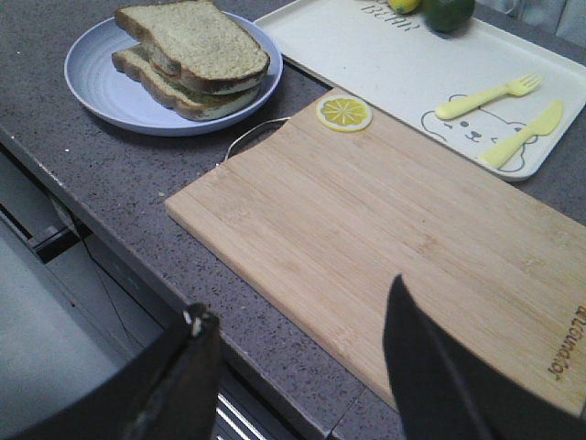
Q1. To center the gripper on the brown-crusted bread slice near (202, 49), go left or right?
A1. left

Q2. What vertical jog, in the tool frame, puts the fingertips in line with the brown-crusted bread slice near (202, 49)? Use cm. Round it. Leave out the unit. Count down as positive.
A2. -6

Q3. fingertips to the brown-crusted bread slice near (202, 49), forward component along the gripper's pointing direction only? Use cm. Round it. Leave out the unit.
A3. 38

